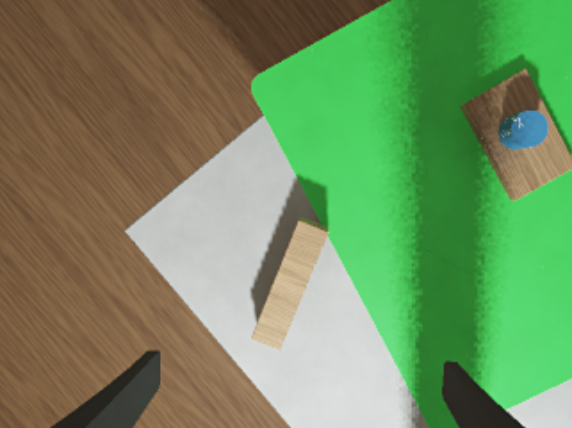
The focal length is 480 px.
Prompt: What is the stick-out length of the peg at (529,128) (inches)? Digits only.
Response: 1.4

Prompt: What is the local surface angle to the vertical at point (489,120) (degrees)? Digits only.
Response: 89

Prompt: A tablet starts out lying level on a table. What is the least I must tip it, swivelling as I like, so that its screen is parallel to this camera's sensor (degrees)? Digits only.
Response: 6

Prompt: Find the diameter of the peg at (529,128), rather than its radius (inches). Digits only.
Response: 1.5

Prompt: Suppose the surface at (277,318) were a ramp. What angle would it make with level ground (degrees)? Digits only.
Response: 0

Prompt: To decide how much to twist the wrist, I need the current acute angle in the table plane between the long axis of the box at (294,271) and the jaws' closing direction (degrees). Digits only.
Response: 70

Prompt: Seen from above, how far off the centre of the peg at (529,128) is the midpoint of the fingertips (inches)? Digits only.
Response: 9.7

